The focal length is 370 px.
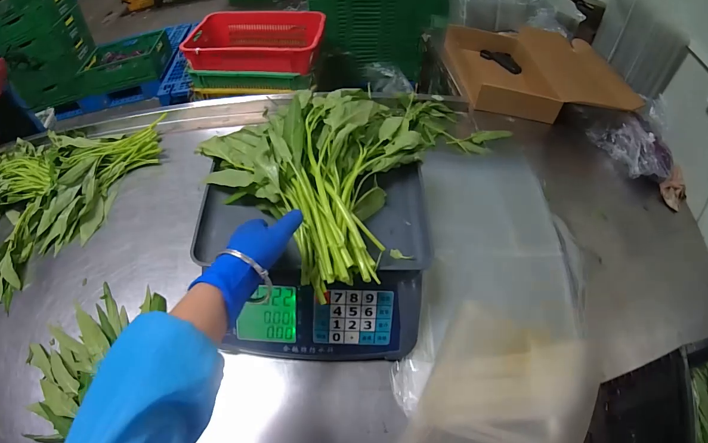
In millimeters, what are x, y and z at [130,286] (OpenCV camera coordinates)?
(-409, 115, 577)

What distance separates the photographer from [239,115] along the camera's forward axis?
0.862 meters

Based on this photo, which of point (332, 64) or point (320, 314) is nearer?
point (320, 314)

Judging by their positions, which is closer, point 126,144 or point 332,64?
point 126,144

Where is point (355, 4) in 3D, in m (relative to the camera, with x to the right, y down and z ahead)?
(0.053, -1.184, 1.753)

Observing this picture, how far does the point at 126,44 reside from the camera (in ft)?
7.680

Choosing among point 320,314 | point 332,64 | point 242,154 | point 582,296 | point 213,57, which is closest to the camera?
point 320,314

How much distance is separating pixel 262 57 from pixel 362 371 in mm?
1347

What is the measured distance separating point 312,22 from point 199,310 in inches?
67.35

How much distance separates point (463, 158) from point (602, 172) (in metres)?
0.482

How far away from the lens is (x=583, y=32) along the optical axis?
1121 millimetres

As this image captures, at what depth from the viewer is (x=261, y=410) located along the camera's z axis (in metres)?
0.661

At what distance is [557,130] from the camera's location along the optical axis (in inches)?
36.91

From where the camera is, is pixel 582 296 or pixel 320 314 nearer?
pixel 320 314

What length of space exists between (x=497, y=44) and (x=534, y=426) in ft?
3.832

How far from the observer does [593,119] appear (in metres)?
0.935

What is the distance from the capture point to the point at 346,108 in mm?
517

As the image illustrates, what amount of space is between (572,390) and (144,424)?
0.633 m

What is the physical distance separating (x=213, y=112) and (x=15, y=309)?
68.8 centimetres

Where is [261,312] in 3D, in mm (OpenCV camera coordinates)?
(-132, 130, 501)

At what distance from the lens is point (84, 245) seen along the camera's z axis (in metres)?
0.627

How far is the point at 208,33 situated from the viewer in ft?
5.164

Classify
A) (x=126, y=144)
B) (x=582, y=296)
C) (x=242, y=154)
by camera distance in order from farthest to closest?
1. (x=126, y=144)
2. (x=582, y=296)
3. (x=242, y=154)
